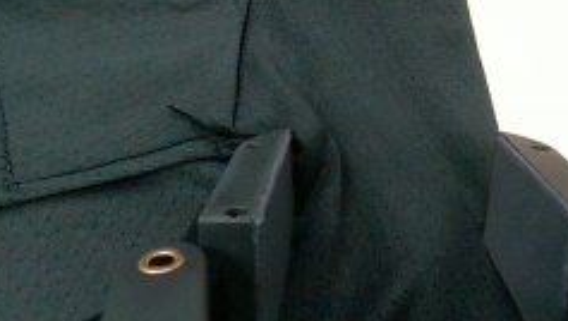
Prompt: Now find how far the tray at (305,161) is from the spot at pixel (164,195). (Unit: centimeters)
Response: I'd need a view that shows the tray, and this one doesn't.

